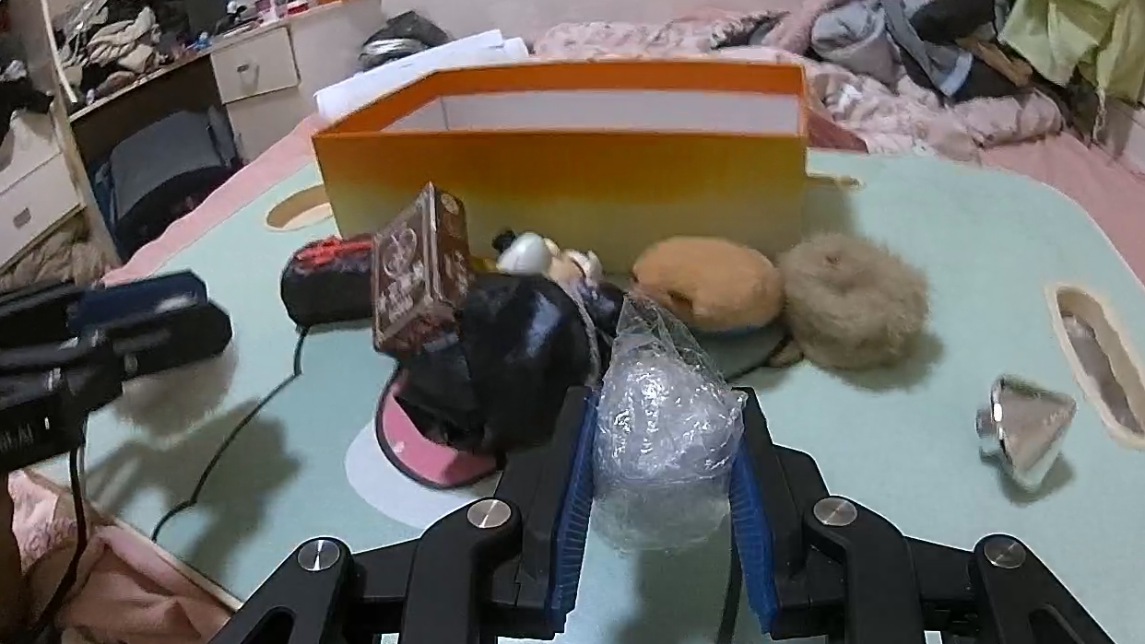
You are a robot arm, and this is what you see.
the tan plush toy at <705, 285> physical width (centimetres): 5.1
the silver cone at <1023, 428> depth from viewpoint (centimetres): 13.0
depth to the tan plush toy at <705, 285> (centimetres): 18.4
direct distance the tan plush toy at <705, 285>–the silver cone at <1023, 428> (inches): 4.3
